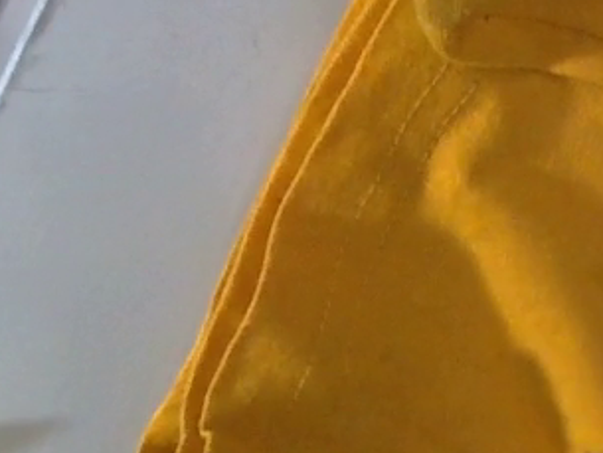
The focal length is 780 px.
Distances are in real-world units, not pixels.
dist the spot at (499, 147) to the spot at (394, 359): 4 cm
range to the spot at (392, 426): 14 cm
the spot at (394, 359) observed depth: 14 cm
the spot at (459, 190) camera depth: 14 cm
the spot at (32, 111) depth from viewpoint: 13 cm
distance camera to the spot at (499, 147): 14 cm
